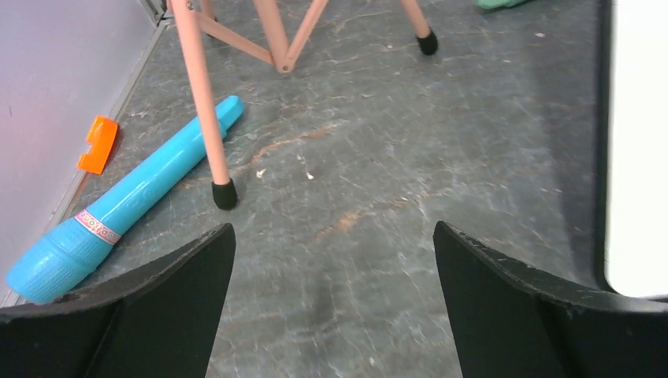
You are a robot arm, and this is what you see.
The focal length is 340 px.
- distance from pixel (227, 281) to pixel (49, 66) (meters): 0.384
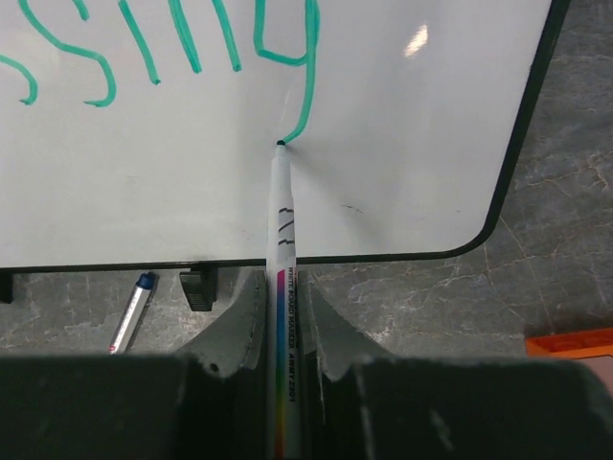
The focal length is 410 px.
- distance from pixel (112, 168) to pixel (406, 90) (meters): 0.137
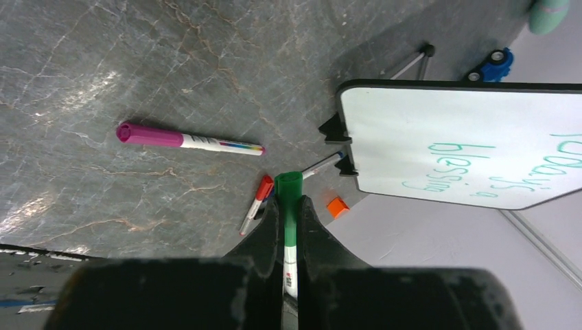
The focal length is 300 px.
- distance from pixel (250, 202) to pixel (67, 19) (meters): 0.296
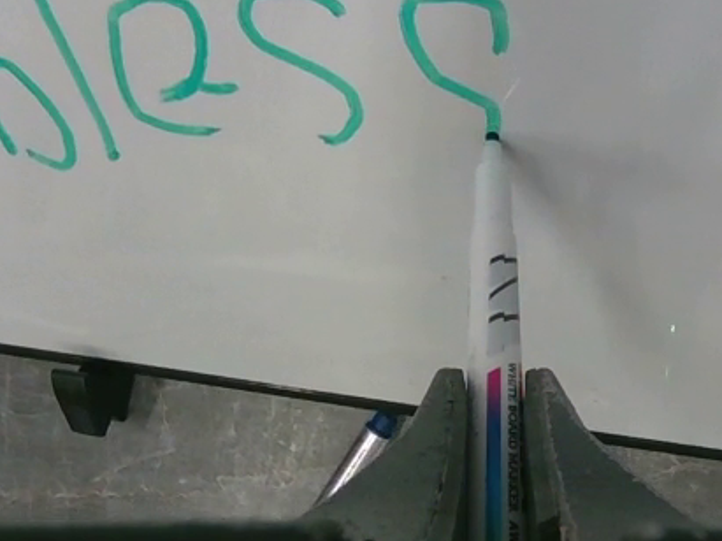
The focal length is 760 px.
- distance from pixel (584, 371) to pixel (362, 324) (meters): 0.072
